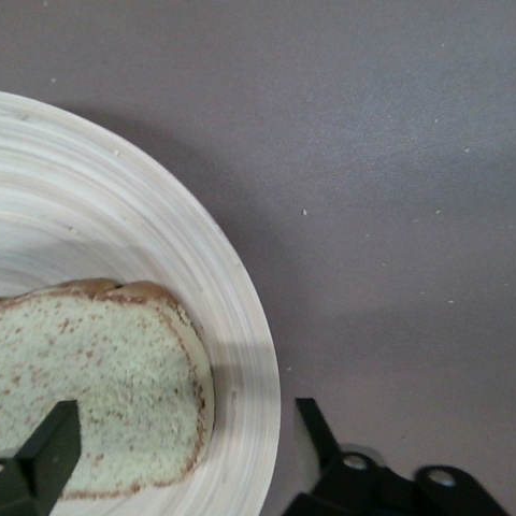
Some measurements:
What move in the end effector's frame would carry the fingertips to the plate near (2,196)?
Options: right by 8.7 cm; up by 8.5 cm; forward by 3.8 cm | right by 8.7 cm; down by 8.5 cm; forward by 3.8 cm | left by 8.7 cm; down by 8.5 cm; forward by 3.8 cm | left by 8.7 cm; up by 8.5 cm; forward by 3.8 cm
left by 8.7 cm; up by 8.5 cm; forward by 3.8 cm
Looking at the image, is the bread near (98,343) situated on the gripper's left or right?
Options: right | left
left
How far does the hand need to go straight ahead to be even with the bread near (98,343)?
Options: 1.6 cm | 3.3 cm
3.3 cm
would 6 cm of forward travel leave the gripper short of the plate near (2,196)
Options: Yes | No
No
